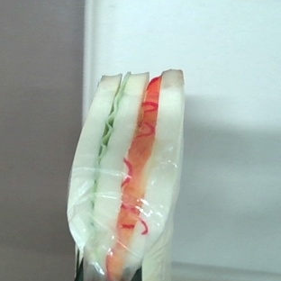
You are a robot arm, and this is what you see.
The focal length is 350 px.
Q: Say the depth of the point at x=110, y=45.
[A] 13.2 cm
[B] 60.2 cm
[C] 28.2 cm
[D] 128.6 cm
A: C
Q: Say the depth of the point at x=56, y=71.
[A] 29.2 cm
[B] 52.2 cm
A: A
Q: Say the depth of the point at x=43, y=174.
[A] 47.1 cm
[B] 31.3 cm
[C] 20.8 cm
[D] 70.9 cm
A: B
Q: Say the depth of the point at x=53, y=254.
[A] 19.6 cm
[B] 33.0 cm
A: B
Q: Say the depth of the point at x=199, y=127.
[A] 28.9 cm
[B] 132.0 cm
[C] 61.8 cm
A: A
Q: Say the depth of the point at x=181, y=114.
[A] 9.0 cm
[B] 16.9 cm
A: B
